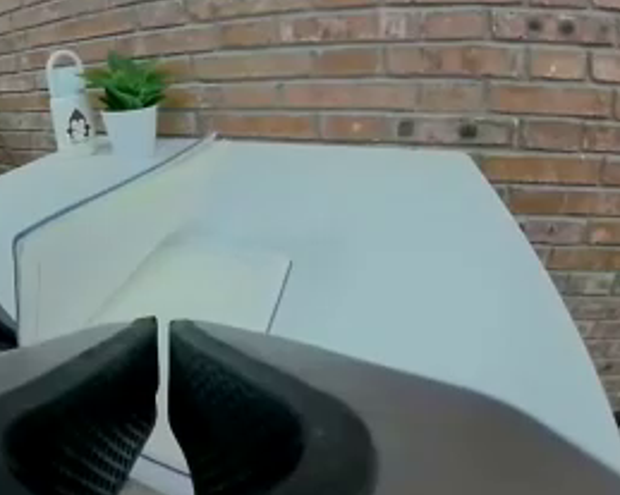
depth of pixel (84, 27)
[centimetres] Approximately 60.8 cm.
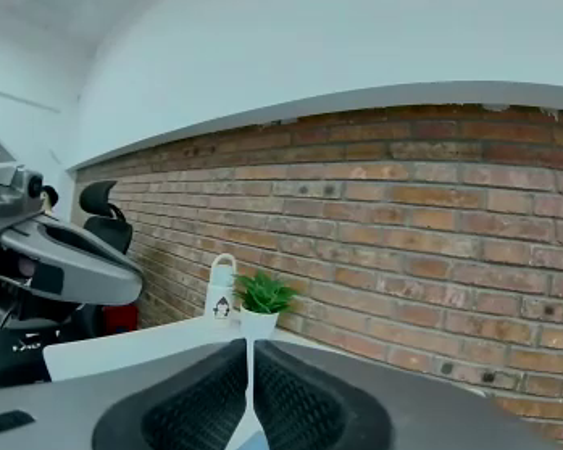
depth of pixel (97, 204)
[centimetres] Approximately 93.3 cm.
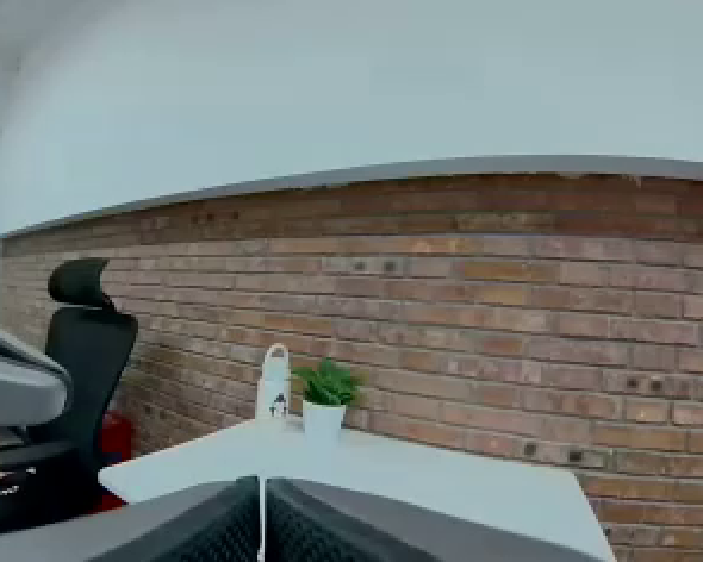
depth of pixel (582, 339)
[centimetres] Approximately 82.1 cm.
